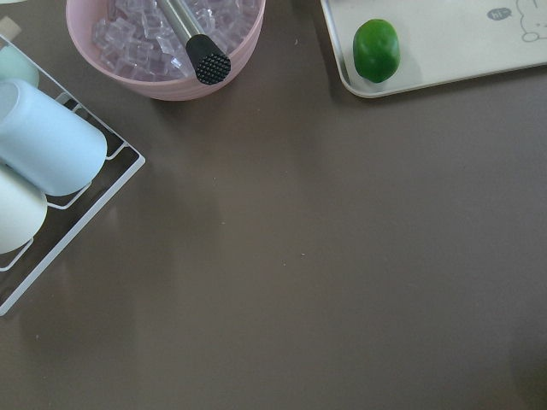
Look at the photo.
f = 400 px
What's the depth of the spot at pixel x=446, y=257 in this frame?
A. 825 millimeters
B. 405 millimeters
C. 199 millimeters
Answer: B
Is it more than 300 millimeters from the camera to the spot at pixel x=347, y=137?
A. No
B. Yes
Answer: B
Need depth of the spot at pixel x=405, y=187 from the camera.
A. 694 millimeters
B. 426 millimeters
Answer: B
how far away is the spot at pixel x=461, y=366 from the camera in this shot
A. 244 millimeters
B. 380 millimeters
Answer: B
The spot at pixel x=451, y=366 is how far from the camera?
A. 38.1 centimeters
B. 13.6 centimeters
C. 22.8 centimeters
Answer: A
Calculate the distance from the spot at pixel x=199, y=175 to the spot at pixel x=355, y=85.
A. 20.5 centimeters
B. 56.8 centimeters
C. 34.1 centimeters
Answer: A
